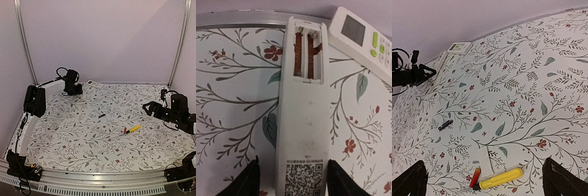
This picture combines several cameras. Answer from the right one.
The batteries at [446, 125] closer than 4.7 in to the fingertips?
No.
